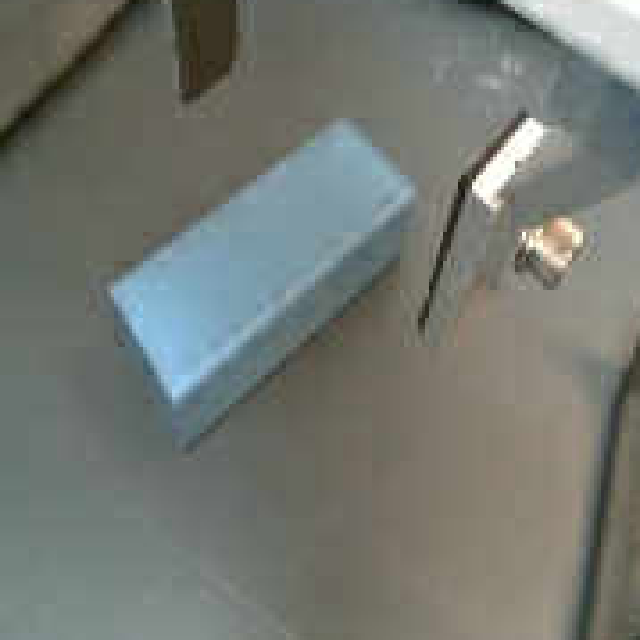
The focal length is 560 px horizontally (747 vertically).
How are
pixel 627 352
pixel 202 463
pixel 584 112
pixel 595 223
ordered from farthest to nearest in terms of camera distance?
pixel 595 223, pixel 627 352, pixel 202 463, pixel 584 112

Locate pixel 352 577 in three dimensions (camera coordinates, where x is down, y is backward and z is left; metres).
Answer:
(0.055, -0.164, -0.009)

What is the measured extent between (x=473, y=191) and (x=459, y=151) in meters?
0.14

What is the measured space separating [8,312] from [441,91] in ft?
0.65

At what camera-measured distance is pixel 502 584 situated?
0.17 meters

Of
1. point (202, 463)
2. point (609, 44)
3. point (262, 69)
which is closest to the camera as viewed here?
point (609, 44)

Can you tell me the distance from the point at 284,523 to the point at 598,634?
0.09m

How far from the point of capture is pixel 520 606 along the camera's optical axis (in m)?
0.16

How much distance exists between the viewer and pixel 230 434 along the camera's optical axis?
180mm

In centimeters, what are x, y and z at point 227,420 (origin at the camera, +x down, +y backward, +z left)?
(2.4, -18.2, 3.1)

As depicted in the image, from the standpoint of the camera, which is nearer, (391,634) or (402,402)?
(391,634)

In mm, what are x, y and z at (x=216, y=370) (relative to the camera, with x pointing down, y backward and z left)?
(11, -163, 31)

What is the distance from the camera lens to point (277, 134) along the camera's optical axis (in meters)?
0.24

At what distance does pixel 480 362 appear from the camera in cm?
19.9

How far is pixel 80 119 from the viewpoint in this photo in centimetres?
24.1

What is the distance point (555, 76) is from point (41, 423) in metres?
0.25

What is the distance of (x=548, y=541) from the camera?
173 mm

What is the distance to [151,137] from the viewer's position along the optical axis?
239 mm

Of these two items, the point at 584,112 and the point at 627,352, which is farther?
the point at 627,352

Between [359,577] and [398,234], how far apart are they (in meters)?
0.09

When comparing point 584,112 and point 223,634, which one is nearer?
point 584,112

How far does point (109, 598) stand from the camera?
0.16 metres

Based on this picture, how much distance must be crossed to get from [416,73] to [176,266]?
15.1cm
